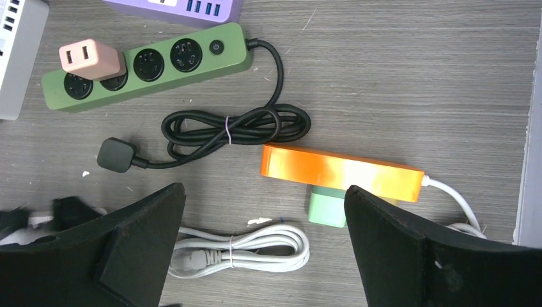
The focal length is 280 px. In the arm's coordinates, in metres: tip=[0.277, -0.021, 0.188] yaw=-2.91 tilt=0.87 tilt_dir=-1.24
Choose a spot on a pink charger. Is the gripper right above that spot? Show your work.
Pink charger: at (91, 60)
Going straight down, the gripper lands at: (278, 174)
Gap right in the picture: about -0.178 m
Gap up in the picture: about 0.110 m
Picture right, in the arm's axes = (cos(yaw), sin(yaw)) = (cos(-2.91), sin(-2.91)) = (-0.973, -0.230)
Picture up, in the arm's axes = (-sin(yaw), cos(yaw)) = (0.230, -0.973)
Move = gap right * picture right + gap up * picture up = -0.178 * (-0.973, -0.230) + 0.110 * (0.230, -0.973) = (0.198, -0.066) m
Goal = tip + move = (0.277, -0.021) + (0.198, -0.066) = (0.475, -0.087) m
Length of the move = sqrt(0.198^2 + (-0.066)^2) = 0.209 m
Lined up (within 0.02 m)? 0.209 >= 0.02, so no
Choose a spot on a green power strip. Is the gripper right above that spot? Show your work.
Green power strip: at (202, 55)
Going straight down, the gripper lands at: (278, 174)
Gap right in the picture: about -0.083 m
Gap up in the picture: about 0.126 m
Picture right, in the arm's axes = (cos(yaw), sin(yaw)) = (cos(-2.91), sin(-2.91)) = (-0.973, -0.230)
Picture up, in the arm's axes = (-sin(yaw), cos(yaw)) = (0.230, -0.973)
Move = gap right * picture right + gap up * picture up = -0.083 * (-0.973, -0.230) + 0.126 * (0.230, -0.973) = (0.110, -0.104) m
Goal = tip + move = (0.277, -0.021) + (0.110, -0.104) = (0.387, -0.125) m
Length of the move = sqrt(0.110^2 + (-0.104)^2) = 0.151 m
Lined up (within 0.02 m)? 0.151 >= 0.02, so no
